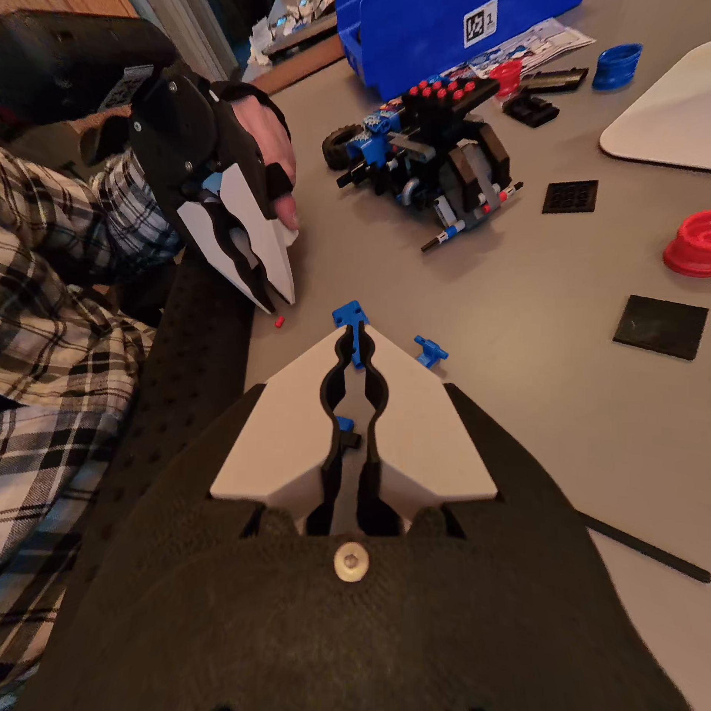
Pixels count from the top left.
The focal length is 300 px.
Between pixel (x=354, y=666) and the partly assembled vehicle at pixel (x=419, y=154), what's closest to the camera? Answer in a sentence. Pixel (x=354, y=666) is closer to the camera.
What is the distance between the camera and pixel (x=402, y=626) (cm)? Tell me briefly. Maybe 4.3 centimetres.
distance camera pixel (x=326, y=533)
Give it in cm. Tell me briefly. Roughly 16.1 centimetres.
